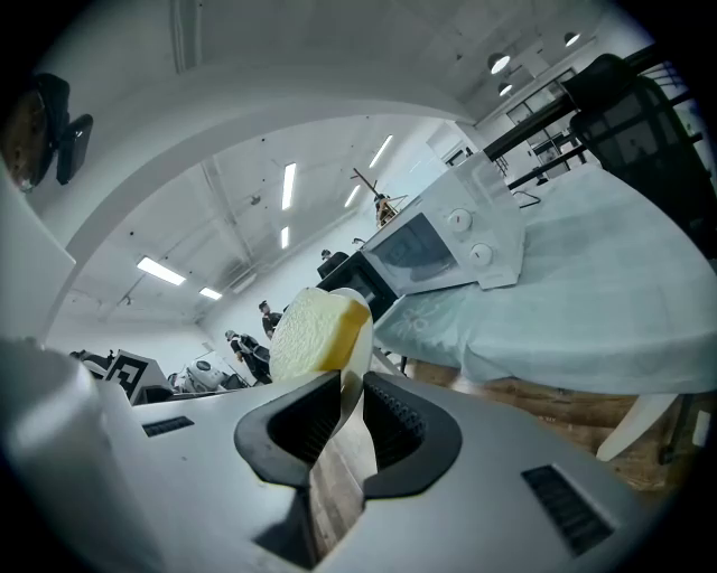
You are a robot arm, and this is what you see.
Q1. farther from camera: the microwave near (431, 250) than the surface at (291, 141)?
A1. no

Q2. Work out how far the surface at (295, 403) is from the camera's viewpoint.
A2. approx. 2.4 inches

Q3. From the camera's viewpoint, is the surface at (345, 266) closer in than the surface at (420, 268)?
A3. no

